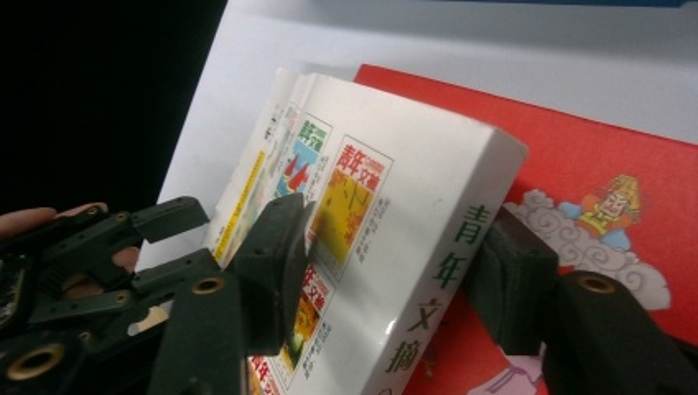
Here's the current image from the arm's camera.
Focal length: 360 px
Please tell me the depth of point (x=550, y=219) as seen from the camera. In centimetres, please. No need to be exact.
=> Somewhere near 10 cm.
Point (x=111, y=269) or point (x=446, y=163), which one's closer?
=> The closer one is point (x=446, y=163).
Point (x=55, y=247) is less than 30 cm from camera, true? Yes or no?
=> Yes
